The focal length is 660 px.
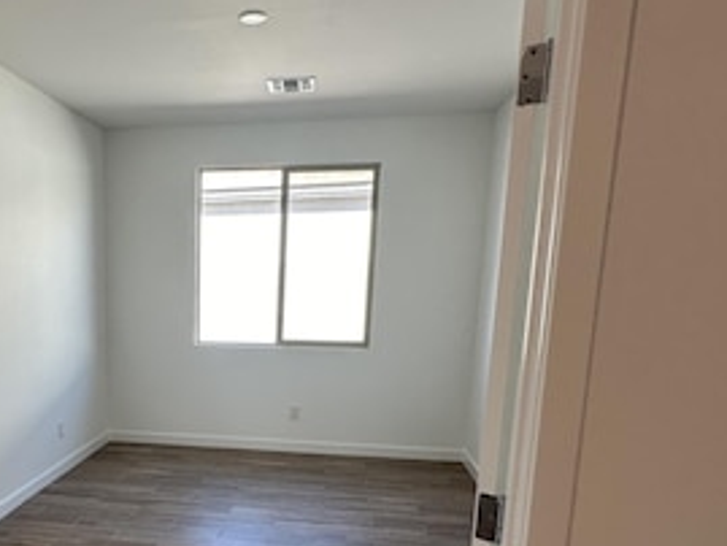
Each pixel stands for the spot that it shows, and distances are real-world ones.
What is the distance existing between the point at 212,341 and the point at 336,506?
203 centimetres

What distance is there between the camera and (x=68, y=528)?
3.47m

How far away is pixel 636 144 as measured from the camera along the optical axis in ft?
3.63

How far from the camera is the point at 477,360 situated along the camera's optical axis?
567 centimetres

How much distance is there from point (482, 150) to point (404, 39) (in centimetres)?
201

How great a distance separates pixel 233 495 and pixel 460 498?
1578 millimetres

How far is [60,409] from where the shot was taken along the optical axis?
453 centimetres

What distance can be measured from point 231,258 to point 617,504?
16.3 ft

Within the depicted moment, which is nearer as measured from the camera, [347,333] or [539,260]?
[539,260]

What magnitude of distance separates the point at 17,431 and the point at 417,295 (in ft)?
11.0

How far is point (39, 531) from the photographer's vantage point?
133 inches

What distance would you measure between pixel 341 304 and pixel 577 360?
4.78 meters

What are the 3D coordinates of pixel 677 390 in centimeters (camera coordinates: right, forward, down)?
(43, 111, 19)

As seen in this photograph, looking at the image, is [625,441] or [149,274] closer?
[625,441]

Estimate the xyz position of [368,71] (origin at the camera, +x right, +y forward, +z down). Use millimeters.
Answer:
(-52, 4469, -1140)

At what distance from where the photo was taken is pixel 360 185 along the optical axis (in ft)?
19.1

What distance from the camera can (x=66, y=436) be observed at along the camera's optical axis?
4616 mm

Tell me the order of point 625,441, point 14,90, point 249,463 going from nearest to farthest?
1. point 625,441
2. point 14,90
3. point 249,463

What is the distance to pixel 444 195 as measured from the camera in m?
5.80

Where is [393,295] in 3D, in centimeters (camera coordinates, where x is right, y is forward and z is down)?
(18, 579, 24)

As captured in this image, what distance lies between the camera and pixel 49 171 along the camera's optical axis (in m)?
4.48

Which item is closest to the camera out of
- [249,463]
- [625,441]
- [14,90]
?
[625,441]

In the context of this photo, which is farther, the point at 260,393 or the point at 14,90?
the point at 260,393
